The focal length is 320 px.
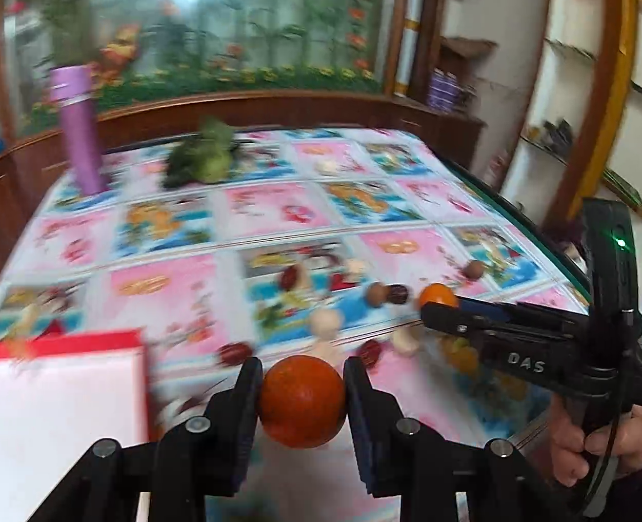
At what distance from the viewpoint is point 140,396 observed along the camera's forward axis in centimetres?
16.2

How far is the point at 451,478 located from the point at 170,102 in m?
1.353

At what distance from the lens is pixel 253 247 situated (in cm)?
34.4

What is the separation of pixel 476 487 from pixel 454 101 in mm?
1794

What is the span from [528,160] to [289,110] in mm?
1118

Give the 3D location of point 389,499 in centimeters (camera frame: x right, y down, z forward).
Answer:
(4.8, 15.2, 15.8)

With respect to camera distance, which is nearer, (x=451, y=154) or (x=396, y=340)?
(x=396, y=340)

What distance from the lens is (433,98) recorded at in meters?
1.425

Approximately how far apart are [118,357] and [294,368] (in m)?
0.179

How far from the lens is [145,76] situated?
100.6 centimetres

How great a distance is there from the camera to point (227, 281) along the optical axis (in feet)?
0.981

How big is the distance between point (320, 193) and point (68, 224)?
1.243 feet

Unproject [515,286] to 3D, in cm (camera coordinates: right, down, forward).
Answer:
(25.4, 2.8, 35.6)

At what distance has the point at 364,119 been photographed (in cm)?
143.0

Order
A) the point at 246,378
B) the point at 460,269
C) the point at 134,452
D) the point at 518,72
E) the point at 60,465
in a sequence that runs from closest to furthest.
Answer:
the point at 134,452 → the point at 246,378 → the point at 60,465 → the point at 460,269 → the point at 518,72

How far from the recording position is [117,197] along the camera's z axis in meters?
0.407

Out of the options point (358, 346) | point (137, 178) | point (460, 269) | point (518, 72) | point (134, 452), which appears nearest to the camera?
point (134, 452)

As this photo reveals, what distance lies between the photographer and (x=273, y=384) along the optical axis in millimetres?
103

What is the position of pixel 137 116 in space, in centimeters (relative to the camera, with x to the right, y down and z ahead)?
(-70.8, -59.1, 99.9)

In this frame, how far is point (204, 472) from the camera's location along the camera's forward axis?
60 mm

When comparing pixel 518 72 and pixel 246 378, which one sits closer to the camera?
pixel 246 378

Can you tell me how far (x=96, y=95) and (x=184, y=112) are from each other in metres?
0.407

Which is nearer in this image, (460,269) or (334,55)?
(460,269)
